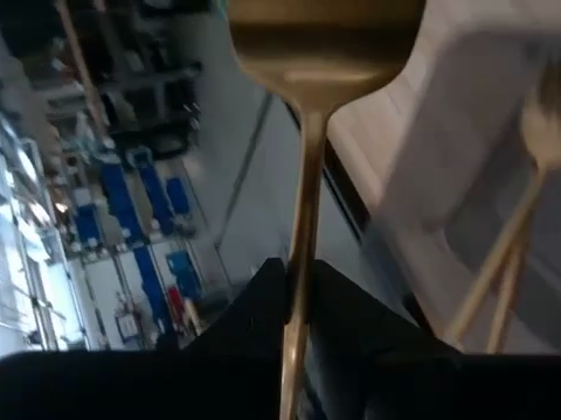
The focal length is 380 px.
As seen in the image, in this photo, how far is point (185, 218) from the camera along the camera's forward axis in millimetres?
4753

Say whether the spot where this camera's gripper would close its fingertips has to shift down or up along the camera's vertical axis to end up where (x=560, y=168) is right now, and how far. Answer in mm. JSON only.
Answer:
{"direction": "up", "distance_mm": 44}

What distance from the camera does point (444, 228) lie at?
0.32 metres

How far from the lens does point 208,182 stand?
14.123 feet

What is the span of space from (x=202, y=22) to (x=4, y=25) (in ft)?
7.44

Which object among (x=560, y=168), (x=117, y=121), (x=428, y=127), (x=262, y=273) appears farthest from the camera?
(x=117, y=121)

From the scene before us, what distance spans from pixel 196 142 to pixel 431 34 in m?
4.26

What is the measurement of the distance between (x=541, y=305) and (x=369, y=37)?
0.25m

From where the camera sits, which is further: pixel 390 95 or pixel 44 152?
pixel 44 152

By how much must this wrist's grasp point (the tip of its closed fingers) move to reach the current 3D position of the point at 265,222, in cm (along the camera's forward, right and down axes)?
(299.7, -12.9, 8.1)

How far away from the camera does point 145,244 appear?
4.67 m

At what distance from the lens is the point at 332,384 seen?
0.258ft

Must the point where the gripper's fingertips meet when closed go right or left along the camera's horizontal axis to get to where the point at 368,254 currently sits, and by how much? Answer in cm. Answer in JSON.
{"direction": "right", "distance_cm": 6.0}

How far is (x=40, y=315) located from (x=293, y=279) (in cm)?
542.1

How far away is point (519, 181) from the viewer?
24.7cm

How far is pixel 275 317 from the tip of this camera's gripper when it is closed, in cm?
4.1

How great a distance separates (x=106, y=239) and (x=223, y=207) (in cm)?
170.9

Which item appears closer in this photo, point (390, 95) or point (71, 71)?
point (390, 95)

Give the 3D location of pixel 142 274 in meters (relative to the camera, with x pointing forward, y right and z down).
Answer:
(4.654, -1.733, 0.810)

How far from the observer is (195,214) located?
4.88 metres

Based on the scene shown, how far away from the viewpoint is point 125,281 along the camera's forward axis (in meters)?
4.59

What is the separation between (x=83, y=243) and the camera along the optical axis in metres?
4.63

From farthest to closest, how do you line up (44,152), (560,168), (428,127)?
(44,152), (428,127), (560,168)

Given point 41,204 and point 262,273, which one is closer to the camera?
point 262,273

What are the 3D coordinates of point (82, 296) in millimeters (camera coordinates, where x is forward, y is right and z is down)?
(4542, -2441, 1072)

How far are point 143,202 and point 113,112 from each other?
122.3 centimetres

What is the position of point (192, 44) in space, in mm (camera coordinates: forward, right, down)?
(3549, -836, -1561)
